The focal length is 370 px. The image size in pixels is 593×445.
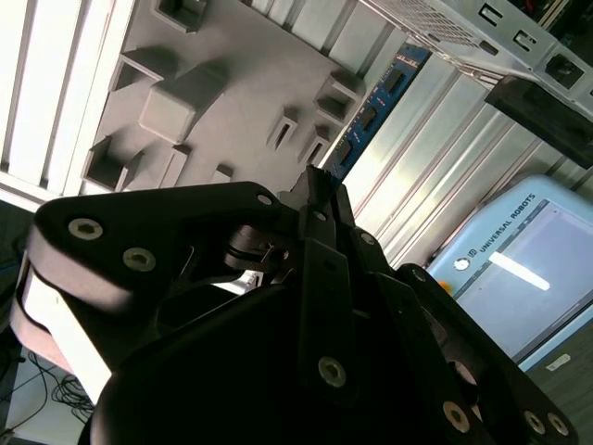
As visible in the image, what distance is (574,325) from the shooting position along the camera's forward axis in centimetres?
47.5

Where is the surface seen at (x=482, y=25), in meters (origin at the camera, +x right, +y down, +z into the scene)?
(0.087, -0.091, 0.169)

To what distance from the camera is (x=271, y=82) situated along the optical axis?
33.8cm

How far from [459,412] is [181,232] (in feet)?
0.238

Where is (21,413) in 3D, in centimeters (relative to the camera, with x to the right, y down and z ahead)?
(-114.9, 81.6, 152.7)

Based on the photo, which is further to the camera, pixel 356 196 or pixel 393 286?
pixel 356 196

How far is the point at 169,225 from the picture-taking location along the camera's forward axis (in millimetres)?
89

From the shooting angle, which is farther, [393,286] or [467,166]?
[467,166]

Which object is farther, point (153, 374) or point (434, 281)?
point (434, 281)

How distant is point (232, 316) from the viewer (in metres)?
0.078

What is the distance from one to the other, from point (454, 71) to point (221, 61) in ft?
0.702

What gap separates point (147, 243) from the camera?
8.1cm

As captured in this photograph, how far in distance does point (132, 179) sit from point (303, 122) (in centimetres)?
18.6

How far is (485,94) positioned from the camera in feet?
1.147

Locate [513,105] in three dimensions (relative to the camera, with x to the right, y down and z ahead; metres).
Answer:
(0.132, -0.069, 0.220)

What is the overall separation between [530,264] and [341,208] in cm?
37.7

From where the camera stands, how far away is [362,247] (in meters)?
0.128

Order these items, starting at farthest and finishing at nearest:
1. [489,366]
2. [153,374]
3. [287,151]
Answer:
[287,151], [489,366], [153,374]

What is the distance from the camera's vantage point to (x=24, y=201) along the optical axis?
1.317ft

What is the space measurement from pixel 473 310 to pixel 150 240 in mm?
459

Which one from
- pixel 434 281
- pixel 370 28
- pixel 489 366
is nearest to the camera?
pixel 489 366

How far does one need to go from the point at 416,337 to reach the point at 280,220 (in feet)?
0.182

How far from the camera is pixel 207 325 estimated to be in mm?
74
